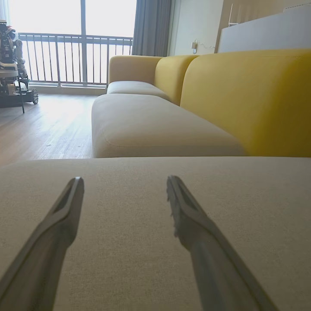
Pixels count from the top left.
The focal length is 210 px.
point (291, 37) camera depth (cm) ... 115
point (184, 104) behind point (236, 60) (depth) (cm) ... 64
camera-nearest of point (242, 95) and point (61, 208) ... point (61, 208)
